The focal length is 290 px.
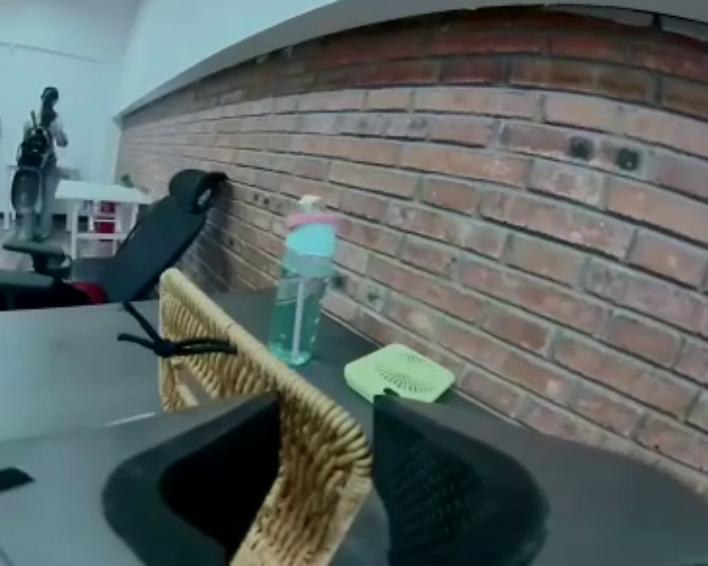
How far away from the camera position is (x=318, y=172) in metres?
0.698

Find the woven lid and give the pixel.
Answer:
[327,459]

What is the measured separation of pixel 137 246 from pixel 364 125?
0.922 m

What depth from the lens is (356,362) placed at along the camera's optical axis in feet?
1.584

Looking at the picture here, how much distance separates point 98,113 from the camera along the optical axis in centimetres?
259.7

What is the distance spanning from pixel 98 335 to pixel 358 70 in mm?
758

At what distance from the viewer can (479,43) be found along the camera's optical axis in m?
0.417

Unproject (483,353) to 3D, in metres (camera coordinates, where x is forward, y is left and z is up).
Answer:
(0.487, -0.223, -0.123)

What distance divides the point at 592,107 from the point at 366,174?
1.429 ft

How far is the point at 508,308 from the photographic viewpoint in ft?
1.496

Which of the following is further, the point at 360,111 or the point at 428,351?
the point at 360,111

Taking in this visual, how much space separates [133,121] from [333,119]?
3027mm

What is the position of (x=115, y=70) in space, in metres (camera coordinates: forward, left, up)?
(2.509, 3.060, 2.691)

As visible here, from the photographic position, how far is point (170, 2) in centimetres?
122.5

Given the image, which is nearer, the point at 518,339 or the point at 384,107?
the point at 518,339

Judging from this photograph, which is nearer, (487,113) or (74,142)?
(487,113)

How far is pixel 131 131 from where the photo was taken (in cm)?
233.0

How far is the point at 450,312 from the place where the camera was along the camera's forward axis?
51.9cm
